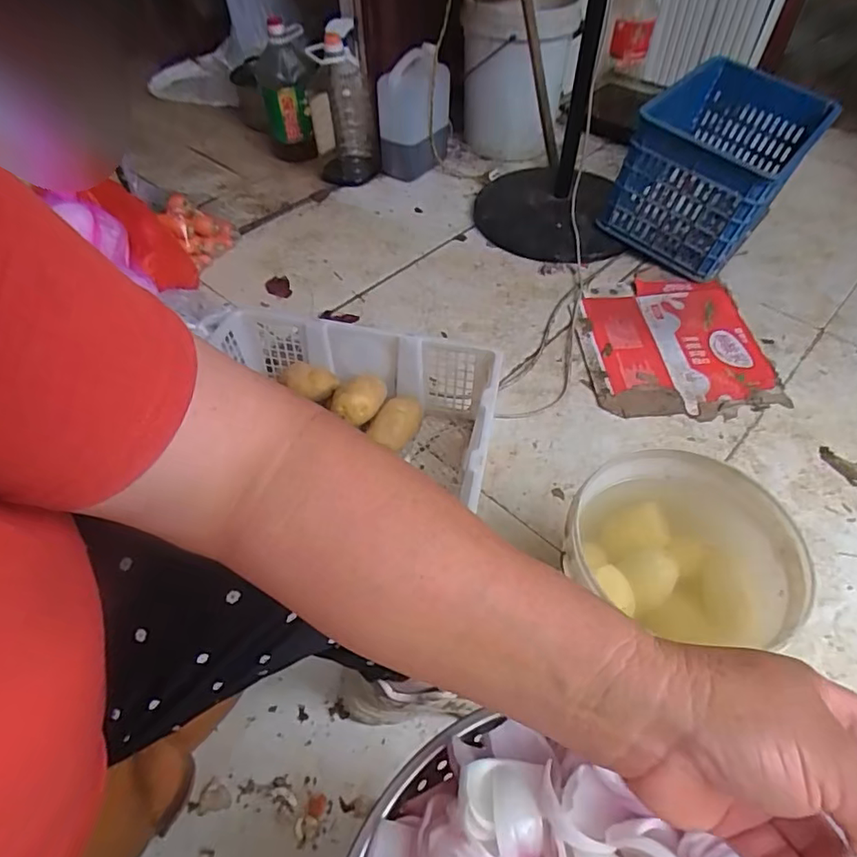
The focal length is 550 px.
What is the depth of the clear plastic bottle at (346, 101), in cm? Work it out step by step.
Endpoints: (332, 19), (353, 186)
True size ≈ 40.8 cm
Size in pixels = √((353 − 332)² + (186 − 19)²) = 168 px
Depth = focal length × true size ÷ size in pixels = 550 × 40.8 ÷ 168 = 133.6 cm
